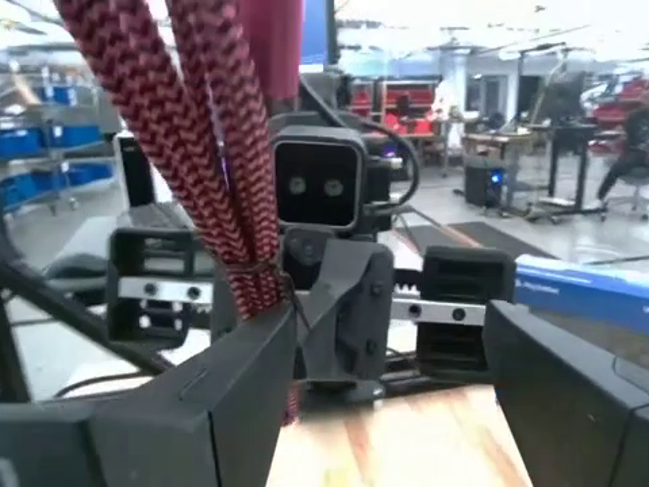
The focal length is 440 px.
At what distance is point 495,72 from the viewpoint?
451.9cm

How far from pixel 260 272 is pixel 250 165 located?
0.089 ft

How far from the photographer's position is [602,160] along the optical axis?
4.332 m

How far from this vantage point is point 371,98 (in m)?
4.715

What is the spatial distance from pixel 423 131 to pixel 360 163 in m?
4.865

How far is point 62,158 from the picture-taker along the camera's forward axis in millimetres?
4672

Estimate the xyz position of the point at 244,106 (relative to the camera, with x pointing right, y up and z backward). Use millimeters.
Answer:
(-13, 23, -74)

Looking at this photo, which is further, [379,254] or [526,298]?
[526,298]

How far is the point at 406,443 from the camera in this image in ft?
1.591

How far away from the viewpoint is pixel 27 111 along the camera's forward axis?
4.382 m

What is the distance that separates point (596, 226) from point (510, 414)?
4.621 metres

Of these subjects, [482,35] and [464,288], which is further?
[482,35]

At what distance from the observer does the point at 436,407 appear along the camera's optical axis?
540 mm

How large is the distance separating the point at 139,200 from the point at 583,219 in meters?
4.135

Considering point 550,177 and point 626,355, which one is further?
point 550,177

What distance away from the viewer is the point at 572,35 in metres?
4.328

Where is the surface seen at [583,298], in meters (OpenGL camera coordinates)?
(0.270, -0.057, -0.432)
